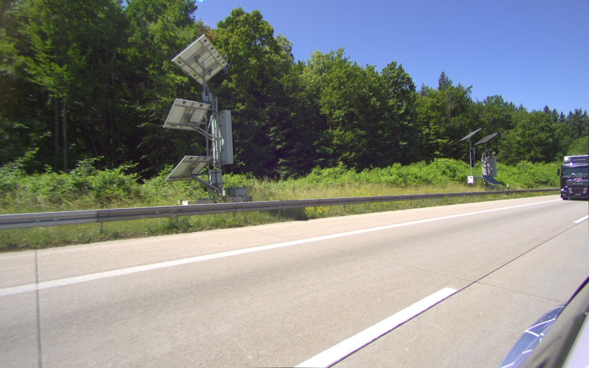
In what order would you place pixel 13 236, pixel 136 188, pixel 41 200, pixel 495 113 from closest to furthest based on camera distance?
pixel 13 236 → pixel 41 200 → pixel 136 188 → pixel 495 113

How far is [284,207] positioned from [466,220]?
6.86m

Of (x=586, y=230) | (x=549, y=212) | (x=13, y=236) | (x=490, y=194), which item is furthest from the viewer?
(x=490, y=194)

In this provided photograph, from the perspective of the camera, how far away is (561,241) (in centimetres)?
766

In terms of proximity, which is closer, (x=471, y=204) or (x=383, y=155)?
(x=471, y=204)

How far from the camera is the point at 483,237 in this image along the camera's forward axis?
8062 millimetres

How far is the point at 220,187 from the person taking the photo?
12.9 m

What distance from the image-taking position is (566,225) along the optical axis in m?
10.4

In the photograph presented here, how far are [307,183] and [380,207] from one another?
514cm

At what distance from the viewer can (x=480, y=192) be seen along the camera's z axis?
25.0m

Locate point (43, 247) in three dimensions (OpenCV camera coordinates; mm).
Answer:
(-5415, 1414, 6667)

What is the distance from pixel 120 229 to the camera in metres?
8.28

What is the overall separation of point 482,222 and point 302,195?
24.8ft

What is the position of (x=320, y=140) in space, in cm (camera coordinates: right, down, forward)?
(386, -498, 3947)

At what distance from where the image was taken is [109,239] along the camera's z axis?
7.56 meters

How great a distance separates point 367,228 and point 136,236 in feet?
21.8

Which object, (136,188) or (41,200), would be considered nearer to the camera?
(41,200)

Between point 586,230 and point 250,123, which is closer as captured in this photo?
point 586,230

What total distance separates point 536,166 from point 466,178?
37518 millimetres

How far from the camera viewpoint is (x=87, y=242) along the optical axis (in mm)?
7230

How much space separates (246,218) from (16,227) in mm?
5925

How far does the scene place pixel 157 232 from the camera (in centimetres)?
840

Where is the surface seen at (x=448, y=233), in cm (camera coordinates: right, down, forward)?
(447, 144, 864)
